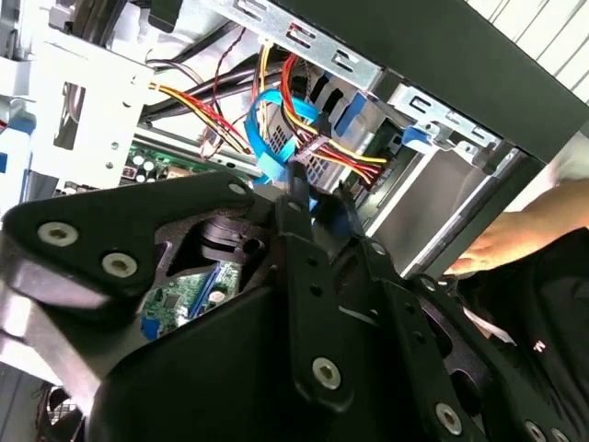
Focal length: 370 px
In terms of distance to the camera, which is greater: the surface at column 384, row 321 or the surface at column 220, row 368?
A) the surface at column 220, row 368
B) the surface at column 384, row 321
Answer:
B
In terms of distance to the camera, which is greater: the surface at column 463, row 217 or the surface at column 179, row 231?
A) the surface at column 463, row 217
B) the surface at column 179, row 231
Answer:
A
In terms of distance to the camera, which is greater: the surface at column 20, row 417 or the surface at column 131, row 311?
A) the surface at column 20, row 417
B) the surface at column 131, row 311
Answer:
A
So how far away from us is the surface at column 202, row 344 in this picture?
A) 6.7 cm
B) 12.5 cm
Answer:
A
